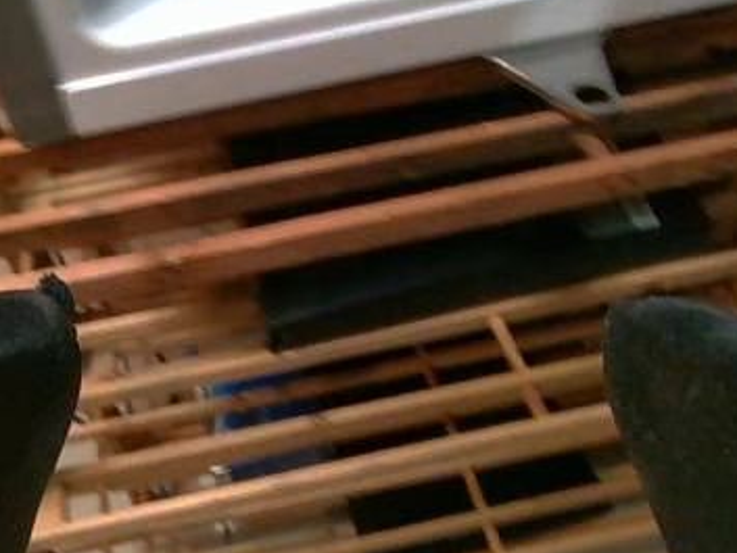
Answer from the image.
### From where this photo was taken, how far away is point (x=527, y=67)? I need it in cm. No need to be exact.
33 cm from the camera.

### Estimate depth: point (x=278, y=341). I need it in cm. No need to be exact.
Looks like 47 cm.

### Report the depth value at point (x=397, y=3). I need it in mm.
About 316 mm.

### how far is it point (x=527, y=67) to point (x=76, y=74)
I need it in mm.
Approximately 169 mm.

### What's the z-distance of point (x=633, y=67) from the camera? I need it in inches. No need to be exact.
Around 14 in.

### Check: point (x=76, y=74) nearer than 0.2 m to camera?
Nope.

